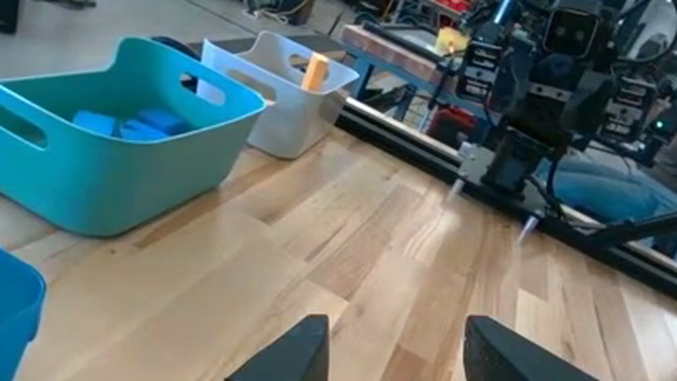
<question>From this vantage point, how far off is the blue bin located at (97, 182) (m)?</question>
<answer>0.311 m</answer>
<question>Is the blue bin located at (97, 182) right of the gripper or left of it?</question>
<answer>left</answer>
